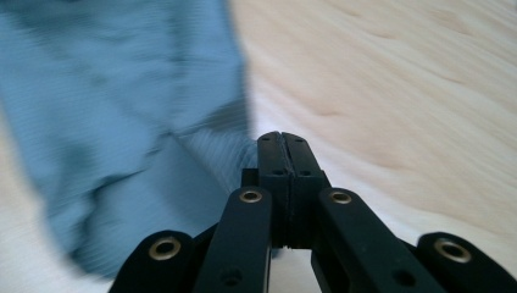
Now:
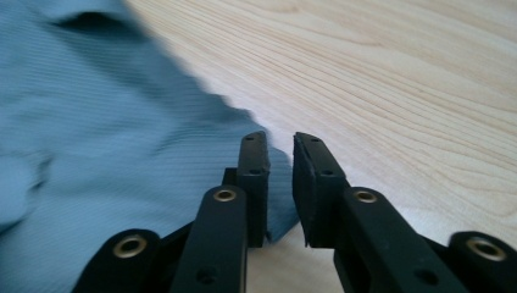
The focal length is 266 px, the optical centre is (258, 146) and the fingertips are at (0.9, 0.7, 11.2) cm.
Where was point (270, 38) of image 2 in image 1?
[368, 57]
